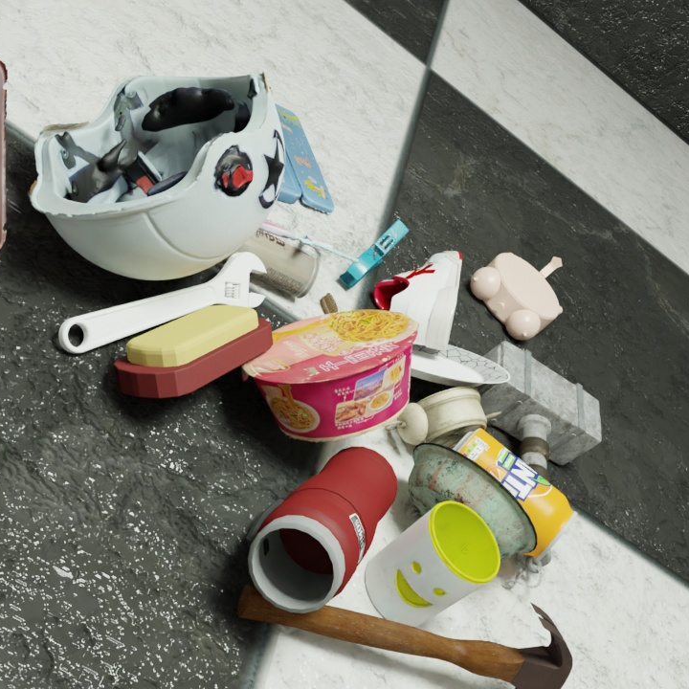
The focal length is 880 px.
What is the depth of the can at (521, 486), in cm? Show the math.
Edges: (471, 431), (550, 547)
Real size across the view ≈ 15.2 cm
Apparent size = √((550 - 471)² + (547 - 431)²) = 140 px
Distance from the camera = focal length × real size / apparent size = 880 × 15.2 / 140 = 95.5 cm
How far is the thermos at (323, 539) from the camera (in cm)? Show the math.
Edges: (256, 590), (395, 473)
Real size across the view ≈ 16.1 cm
Apparent size = √((395 - 256)² + (590 - 473)²) = 182 px
Distance from the camera = focal length × real size / apparent size = 880 × 16.1 / 182 = 77.8 cm
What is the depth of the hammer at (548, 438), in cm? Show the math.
Edges: (502, 340), (534, 586)
Real size across the view ≈ 30.1 cm
Apparent size = √((534 - 502)² + (586 - 340)²) = 248 px
Distance from the camera = focal length × real size / apparent size = 880 × 30.1 / 248 = 106.8 cm
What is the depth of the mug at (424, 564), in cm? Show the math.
Edges: (371, 602), (489, 527)
Real size across the view ≈ 13.2 cm
Apparent size = √((489 - 371)² + (602 - 527)²) = 140 px
Distance from the camera = focal length × real size / apparent size = 880 × 13.2 / 140 = 83.0 cm
